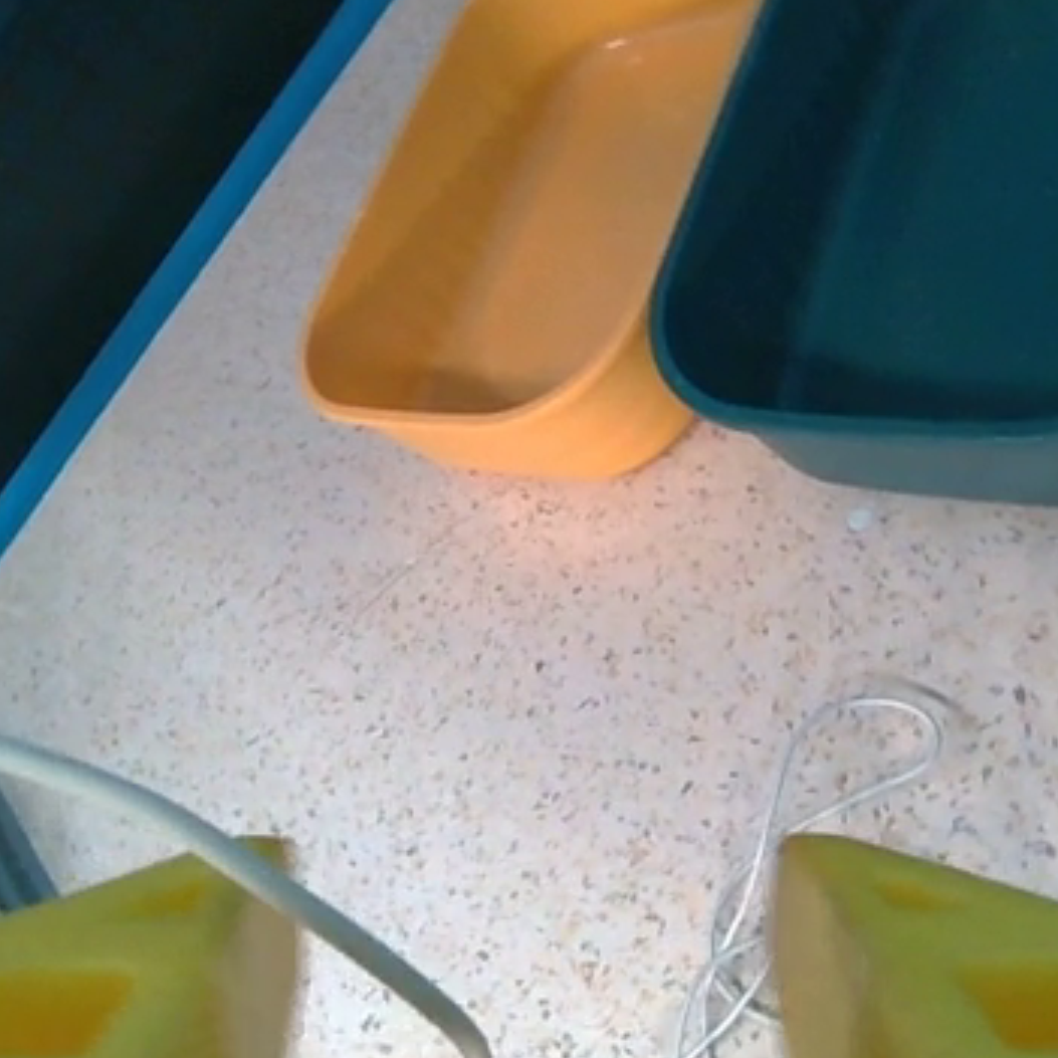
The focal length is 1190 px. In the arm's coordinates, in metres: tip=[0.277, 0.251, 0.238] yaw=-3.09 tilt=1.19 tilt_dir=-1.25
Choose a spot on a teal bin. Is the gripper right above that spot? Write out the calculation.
Teal bin: pixel (978, 263)
Going straight down, the gripper lands: below the picture
Offset right in the picture ≈ 0.026 m
Offset up in the picture ≈ 0.240 m
Picture right, in the arm's axes = (cos(yaw), sin(yaw)) = (cos(-3.09), sin(-3.09)) = (-0.999, -0.052)
Picture up, in the arm's axes = (-sin(yaw), cos(yaw)) = (0.052, -0.999)
Move = offset right · picture right + offset up · picture up = 0.026 · (-0.999, -0.052) + 0.240 · (0.052, -0.999) = (-0.013, -0.241) m
Target = tip + move = (0.277, 0.251) + (-0.013, -0.241) = (0.264, 0.010) m
Length of the move = √((-0.013)² + (-0.241)²) = 0.241 m
Lined up (within 0.02 m)? 0.241 ≥ 0.02, so no
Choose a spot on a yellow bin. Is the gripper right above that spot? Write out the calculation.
Yellow bin: pixel (474, 333)
Going straight down, the gripper lands: below the picture
Offset right in the picture ≈ -0.168 m
Offset up in the picture ≈ 0.313 m
Picture right, in the arm's axes = (cos(yaw), sin(yaw)) = (cos(-3.09), sin(-3.09)) = (-0.999, -0.052)
Picture up, in the arm's axes = (-sin(yaw), cos(yaw)) = (0.052, -0.999)
Move = offset right · picture right + offset up · picture up = -0.168 · (-0.999, -0.052) + 0.313 · (0.052, -0.999) = (0.184, -0.304) m
Target = tip + move = (0.277, 0.251) + (0.184, -0.304) = (0.461, -0.053) m
Length of the move = √(0.184² + (-0.304)²) = 0.355 m
Lined up (within 0.02 m)? 0.355 ≥ 0.02, so no
